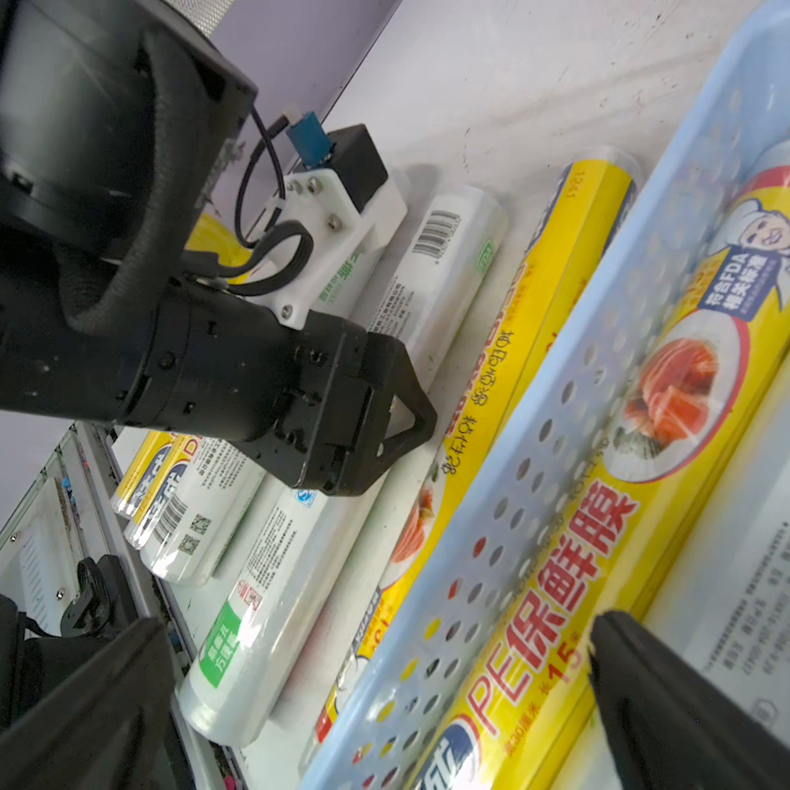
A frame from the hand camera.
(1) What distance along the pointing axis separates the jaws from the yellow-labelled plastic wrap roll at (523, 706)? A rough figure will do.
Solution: The remaining forward travel before the fingers are even with the yellow-labelled plastic wrap roll at (523, 706) is 3 cm.
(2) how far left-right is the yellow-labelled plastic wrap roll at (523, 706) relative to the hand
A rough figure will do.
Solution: Lining my fingers up with the yellow-labelled plastic wrap roll at (523, 706) takes a sideways move of 5 cm right.
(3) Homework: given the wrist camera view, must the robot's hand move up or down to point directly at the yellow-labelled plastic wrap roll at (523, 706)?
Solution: In the camera picture, the jaws need to travel toward the yellow-labelled plastic wrap roll at (523, 706) by going down.
